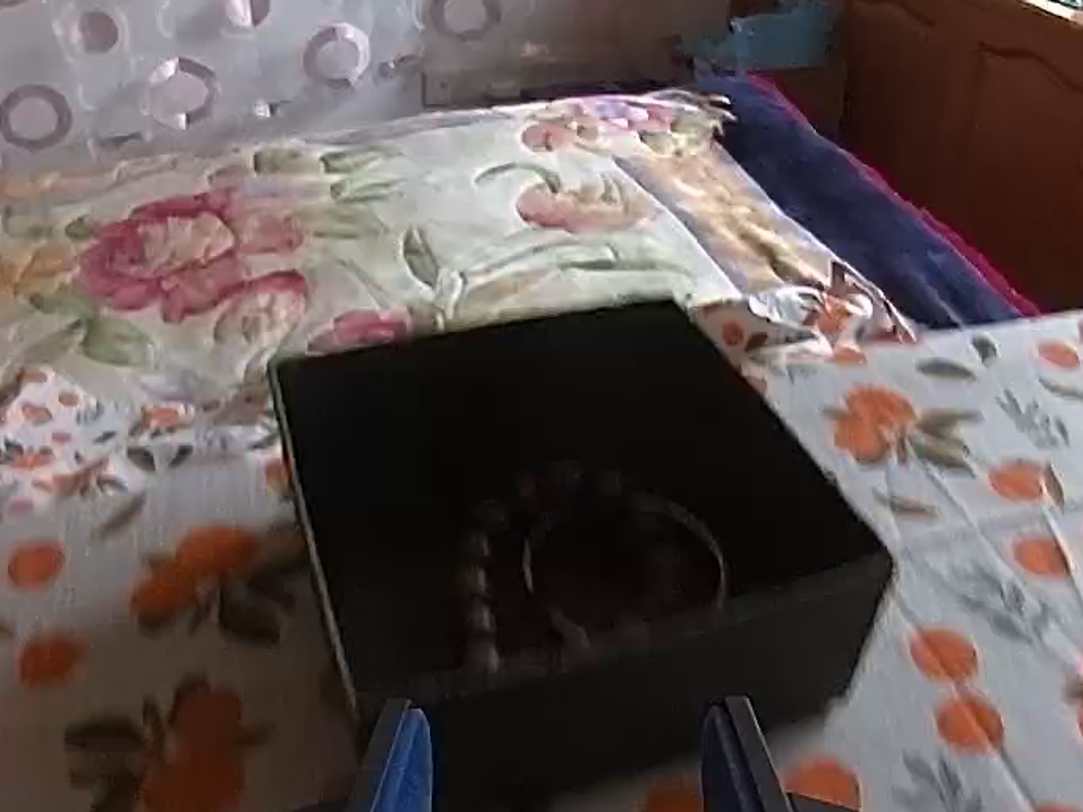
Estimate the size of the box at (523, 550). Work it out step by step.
Actual size ≈ 14.4 cm
Edges: (321, 601), (827, 475)
Size in the image = √((827 - 321)² + (601 - 475)²) = 521 px
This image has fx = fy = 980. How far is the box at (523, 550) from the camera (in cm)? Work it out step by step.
Distance from the camera = focal length × actual size / size in the image = 980 × 14.4 / 521 = 27.1 cm
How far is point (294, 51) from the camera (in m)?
1.837
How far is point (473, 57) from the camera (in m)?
1.991
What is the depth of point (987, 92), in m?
1.499
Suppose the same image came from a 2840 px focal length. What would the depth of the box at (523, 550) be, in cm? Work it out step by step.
Distance from the camera = focal length × actual size / size in the image = 2840 × 14.4 / 521 = 78.5 cm
